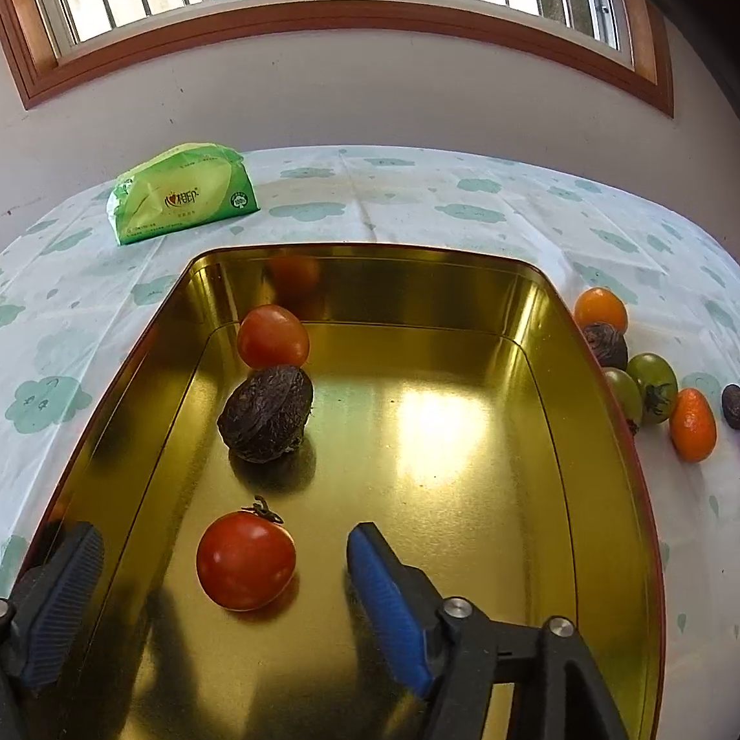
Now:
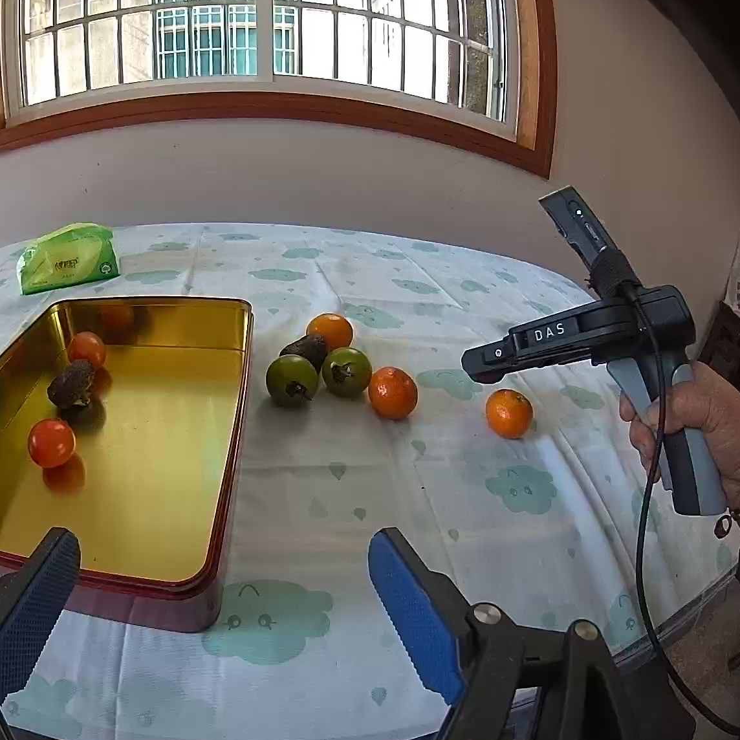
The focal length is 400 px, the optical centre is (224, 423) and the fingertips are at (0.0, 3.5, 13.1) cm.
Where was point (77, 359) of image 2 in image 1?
[270, 363]
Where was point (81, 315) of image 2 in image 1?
[239, 274]
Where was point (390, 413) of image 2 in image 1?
[697, 453]
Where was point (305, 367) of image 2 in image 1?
[632, 391]
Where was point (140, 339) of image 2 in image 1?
[329, 311]
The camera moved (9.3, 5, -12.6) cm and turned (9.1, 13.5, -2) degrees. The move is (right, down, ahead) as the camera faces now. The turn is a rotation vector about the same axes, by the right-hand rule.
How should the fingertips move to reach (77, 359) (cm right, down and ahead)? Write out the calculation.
Match in image 1: (270, 363)
Lens distortion: too large to triangulate
Depth ≈ 27.8 cm
Right of the camera ≈ -10.9 cm
Down from the camera ≈ -4.7 cm
Offset = (right, down, depth) - fingertips = (-10.9, -4.7, 27.8) - (0.0, 3.5, 13.1) = (-10.9, -8.2, 14.7) cm
If I closed now, would that point be between the fingertips? no
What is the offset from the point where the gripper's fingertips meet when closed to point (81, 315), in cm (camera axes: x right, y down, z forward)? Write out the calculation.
Match in image 1: (239, 274)
Lens distortion: too large to triangulate
Depth ≈ 32.5 cm
Right of the camera ≈ -12.6 cm
Down from the camera ≈ -9.4 cm
Offset = (right, down, depth) - fingertips = (-12.6, -9.4, 32.5) - (0.0, 3.5, 13.1) = (-12.6, -12.9, 19.4) cm
If I closed now, would that point be between the fingertips? no
